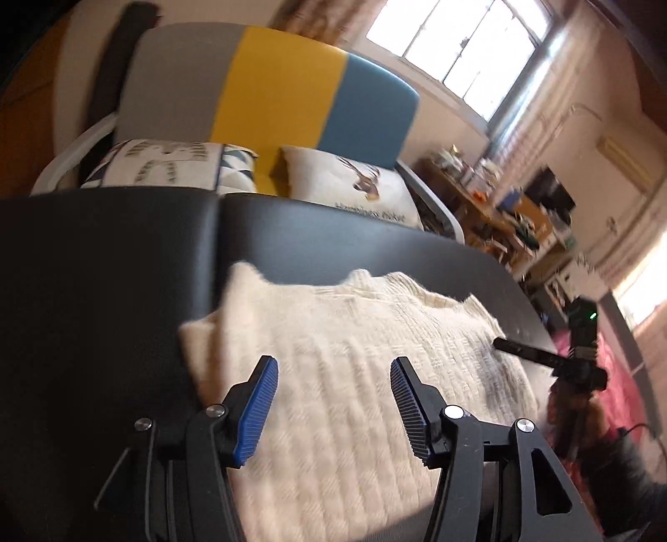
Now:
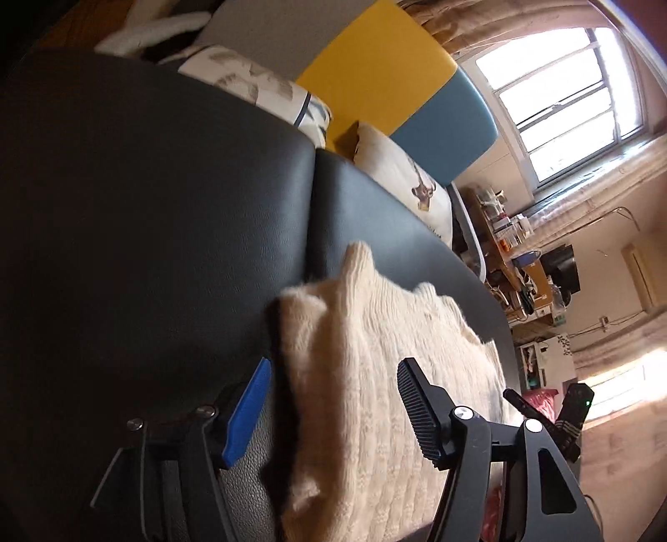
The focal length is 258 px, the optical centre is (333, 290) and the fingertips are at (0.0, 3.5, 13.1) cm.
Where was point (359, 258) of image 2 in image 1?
[238, 278]
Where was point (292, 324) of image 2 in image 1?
[189, 349]
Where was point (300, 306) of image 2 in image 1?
[194, 333]
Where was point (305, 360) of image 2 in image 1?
[203, 371]
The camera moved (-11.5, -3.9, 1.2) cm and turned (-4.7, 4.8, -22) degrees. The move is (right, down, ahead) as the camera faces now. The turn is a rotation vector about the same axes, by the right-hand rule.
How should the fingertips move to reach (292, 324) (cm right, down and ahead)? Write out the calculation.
Match in image 1: (189, 349)
Lens distortion: too large to triangulate
Estimated depth: about 17.1 cm
Right of the camera = (x - centre x) * depth / focal length = (292 - 333) * 17.1 / 258 = -2.7 cm
Down from the camera = (y - centre y) * depth / focal length = (324 - 290) * 17.1 / 258 = 2.3 cm
Offset = (right, down, depth) - fingertips = (-2.7, 2.3, 17.1) - (0.0, 3.5, 13.1) = (-2.7, -1.2, 4.0) cm
Would closing now pinch that exact spot? no
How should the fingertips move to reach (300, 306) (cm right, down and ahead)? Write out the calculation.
Match in image 1: (194, 333)
Lens distortion: too large to triangulate
Estimated depth: about 17.6 cm
Right of the camera = (x - centre x) * depth / focal length = (300 - 333) * 17.6 / 258 = -2.3 cm
Down from the camera = (y - centre y) * depth / focal length = (306 - 290) * 17.6 / 258 = 1.1 cm
Offset = (right, down, depth) - fingertips = (-2.3, 1.1, 17.6) - (0.0, 3.5, 13.1) = (-2.3, -2.4, 4.5) cm
Would closing now pinch that exact spot? no
